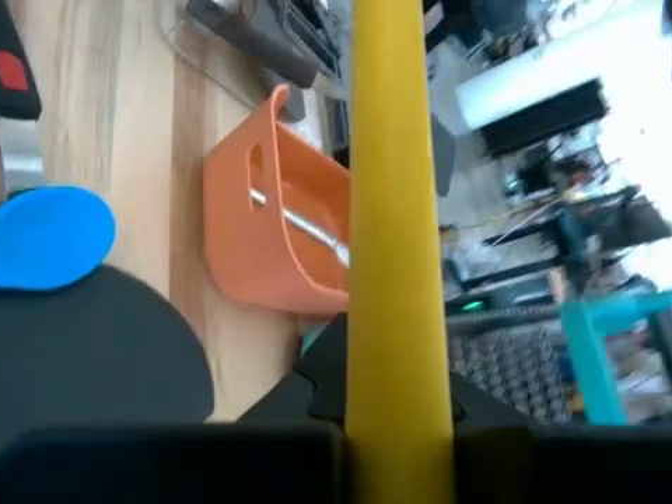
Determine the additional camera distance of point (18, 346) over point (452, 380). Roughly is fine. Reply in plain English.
11 centimeters farther.
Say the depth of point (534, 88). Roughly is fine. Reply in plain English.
Approximately 483 centimeters.
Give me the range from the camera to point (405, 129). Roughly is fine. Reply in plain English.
Close to 7 centimeters.
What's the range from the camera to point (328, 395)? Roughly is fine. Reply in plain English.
I'd estimate 7 centimeters.
